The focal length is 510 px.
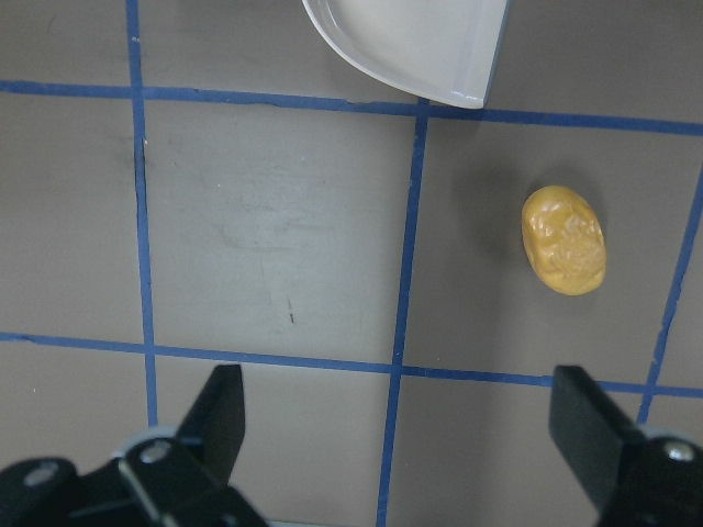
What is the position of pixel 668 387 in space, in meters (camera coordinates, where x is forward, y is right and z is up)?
(0.461, 0.284, -0.114)

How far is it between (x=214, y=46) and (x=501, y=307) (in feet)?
1.082

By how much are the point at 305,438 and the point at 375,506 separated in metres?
0.097

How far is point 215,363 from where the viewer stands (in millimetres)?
471

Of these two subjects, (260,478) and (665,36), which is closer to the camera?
(665,36)

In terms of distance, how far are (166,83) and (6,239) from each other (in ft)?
0.674

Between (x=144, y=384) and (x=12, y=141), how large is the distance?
0.245m

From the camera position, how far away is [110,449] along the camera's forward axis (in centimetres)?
49.8

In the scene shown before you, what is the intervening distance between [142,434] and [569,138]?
474 millimetres

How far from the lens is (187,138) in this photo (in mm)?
431

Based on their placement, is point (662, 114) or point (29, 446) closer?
point (662, 114)

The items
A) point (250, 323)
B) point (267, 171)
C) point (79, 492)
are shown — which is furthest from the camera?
point (250, 323)

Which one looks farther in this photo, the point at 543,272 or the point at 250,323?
the point at 250,323

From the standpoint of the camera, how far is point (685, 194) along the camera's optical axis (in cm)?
42.7

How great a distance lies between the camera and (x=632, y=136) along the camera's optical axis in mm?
420

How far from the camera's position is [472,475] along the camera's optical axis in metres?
0.484

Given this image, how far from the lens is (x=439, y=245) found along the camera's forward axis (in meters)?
0.443

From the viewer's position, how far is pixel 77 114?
42.9 centimetres

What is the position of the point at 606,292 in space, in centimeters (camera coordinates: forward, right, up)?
(44.6, 22.0, -2.7)

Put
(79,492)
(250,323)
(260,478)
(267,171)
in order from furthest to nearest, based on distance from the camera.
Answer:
(260,478), (250,323), (267,171), (79,492)

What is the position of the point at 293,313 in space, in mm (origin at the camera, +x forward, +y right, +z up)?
(461, -57, -47)

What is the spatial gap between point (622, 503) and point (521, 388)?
396mm

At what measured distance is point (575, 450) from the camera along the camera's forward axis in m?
0.127
